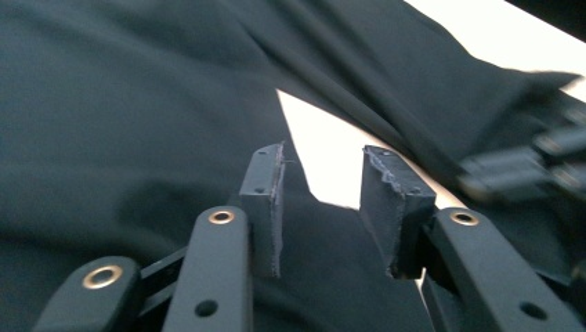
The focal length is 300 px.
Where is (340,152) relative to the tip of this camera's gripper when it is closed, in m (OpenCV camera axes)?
(0.022, -0.011, 0.089)

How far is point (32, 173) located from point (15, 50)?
102 mm

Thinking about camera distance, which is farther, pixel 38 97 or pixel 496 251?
pixel 38 97

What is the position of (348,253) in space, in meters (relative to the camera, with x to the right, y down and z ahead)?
(0.031, 0.048, 0.165)

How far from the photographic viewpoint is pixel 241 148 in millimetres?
190

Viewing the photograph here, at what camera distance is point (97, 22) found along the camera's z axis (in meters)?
0.219

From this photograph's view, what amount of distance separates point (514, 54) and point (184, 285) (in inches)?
15.00

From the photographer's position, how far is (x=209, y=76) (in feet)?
0.717

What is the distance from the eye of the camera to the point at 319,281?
0.509 feet

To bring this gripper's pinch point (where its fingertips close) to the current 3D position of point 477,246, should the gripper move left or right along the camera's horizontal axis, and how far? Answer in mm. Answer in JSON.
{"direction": "right", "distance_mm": 28}

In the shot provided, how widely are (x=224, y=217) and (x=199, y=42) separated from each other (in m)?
0.196

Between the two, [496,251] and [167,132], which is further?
[167,132]

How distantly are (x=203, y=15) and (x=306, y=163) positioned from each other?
5.86 inches

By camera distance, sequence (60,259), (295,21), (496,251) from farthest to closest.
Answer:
1. (295,21)
2. (60,259)
3. (496,251)

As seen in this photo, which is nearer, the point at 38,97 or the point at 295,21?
the point at 38,97

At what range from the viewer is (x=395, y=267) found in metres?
0.083

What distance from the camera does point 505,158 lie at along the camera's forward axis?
7.19 inches

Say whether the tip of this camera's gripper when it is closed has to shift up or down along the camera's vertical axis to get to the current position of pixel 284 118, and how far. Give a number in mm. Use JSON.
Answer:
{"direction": "up", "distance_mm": 35}

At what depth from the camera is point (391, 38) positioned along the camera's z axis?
0.278 m

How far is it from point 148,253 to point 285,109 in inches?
4.97

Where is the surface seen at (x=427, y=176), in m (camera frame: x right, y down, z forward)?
(0.092, 0.007, 0.205)

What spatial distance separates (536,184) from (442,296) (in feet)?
0.486

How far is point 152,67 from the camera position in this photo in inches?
8.17

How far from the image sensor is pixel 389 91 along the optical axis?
23.8 cm

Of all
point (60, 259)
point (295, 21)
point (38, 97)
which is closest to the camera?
point (60, 259)

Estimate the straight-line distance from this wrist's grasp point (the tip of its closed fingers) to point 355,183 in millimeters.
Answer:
83

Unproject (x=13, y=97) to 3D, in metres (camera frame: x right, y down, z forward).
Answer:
(-0.167, -0.041, 0.177)
